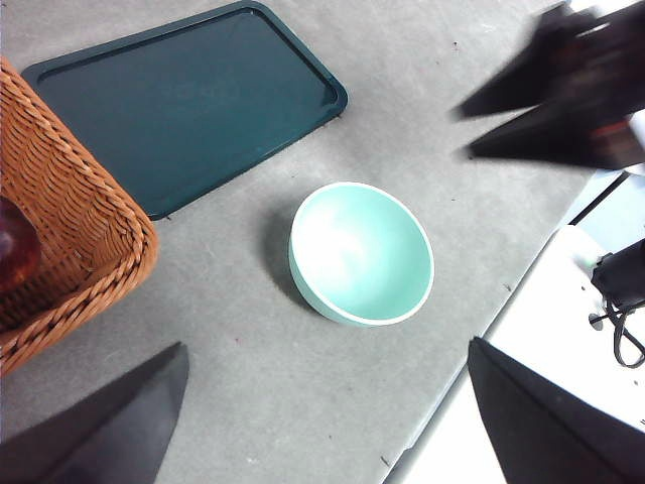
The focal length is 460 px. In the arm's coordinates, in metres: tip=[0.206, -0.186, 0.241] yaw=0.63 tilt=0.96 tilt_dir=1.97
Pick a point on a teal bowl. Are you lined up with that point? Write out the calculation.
Teal bowl: at (361, 264)
Where the gripper would land, going straight down: (226, 459)
Error right in the picture ≈ 0.101 m
Error up in the picture ≈ 0.162 m
Picture right, in the arm's axes = (cos(yaw), sin(yaw)) = (cos(0.63), sin(0.63)) = (0.808, 0.589)
Picture up, in the arm's axes = (-sin(yaw), cos(yaw)) = (-0.589, 0.808)
Move = error right * picture right + error up * picture up = 0.101 * (0.808, 0.589) + 0.162 * (-0.589, 0.808) = (-0.014, 0.190) m
New position = tip + move = (0.206, -0.186) + (-0.014, 0.190) = (0.192, 0.004) m
Length of the move = sqrt((-0.014)^2 + 0.190^2) = 0.191 m
Lined up (within 0.02 m)? 0.191 >= 0.02, so no
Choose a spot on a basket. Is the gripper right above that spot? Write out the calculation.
Basket: at (97, 236)
Where the gripper would land, going straight down: (226, 459)
Error right in the picture ≈ -0.104 m
Error up in the picture ≈ 0.123 m
Picture right, in the arm's axes = (cos(yaw), sin(yaw)) = (cos(0.63), sin(0.63)) = (0.808, 0.589)
Picture up, in the arm's axes = (-sin(yaw), cos(yaw)) = (-0.589, 0.808)
Move = error right * picture right + error up * picture up = -0.104 * (0.808, 0.589) + 0.123 * (-0.589, 0.808) = (-0.156, 0.038) m
New position = tip + move = (0.206, -0.186) + (-0.156, 0.038) = (0.050, -0.148) m
Length of the move = sqrt((-0.156)^2 + 0.038^2) = 0.161 m
Lined up (within 0.02 m)? 0.161 >= 0.02, so no
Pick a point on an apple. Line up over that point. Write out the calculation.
Apple: at (18, 237)
Where the gripper would land, going straight down: (226, 459)
Error right in the picture ≈ -0.137 m
Error up in the picture ≈ 0.100 m
Picture right, in the arm's axes = (cos(yaw), sin(yaw)) = (cos(0.63), sin(0.63)) = (0.808, 0.589)
Picture up, in the arm's axes = (-sin(yaw), cos(yaw)) = (-0.589, 0.808)
Move = error right * picture right + error up * picture up = -0.137 * (0.808, 0.589) + 0.100 * (-0.589, 0.808) = (-0.170, 0.000) m
New position = tip + move = (0.206, -0.186) + (-0.170, 0.000) = (0.036, -0.186) m
Length of the move = sqrt((-0.170)^2 + 0.000^2) = 0.170 m
Lined up before moving (within 0.02 m)? 0.170 >= 0.02, so no
